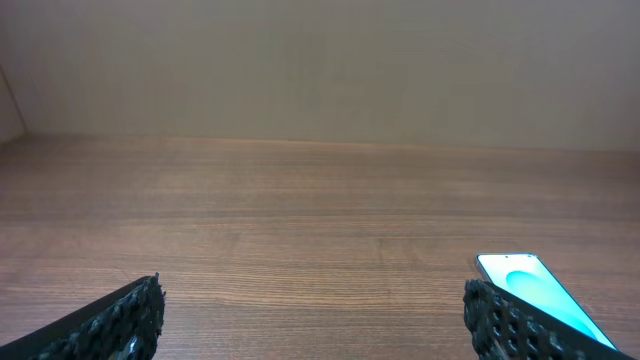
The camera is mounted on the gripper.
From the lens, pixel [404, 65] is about 559 mm away.
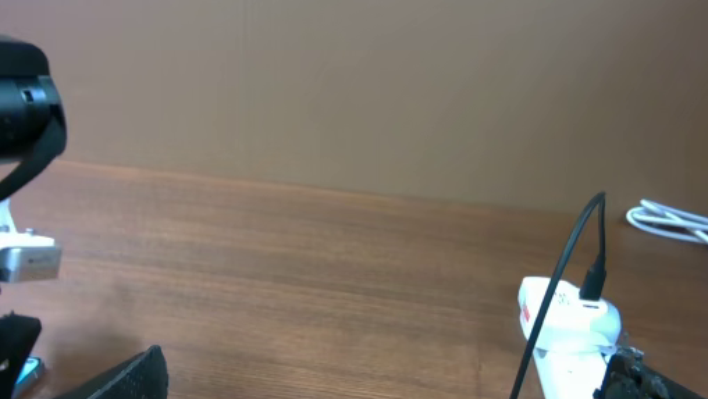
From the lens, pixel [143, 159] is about 668 mm away.
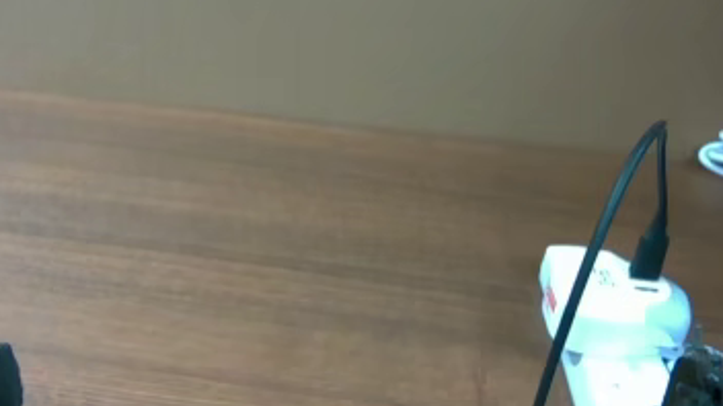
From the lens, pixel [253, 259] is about 438 mm away.
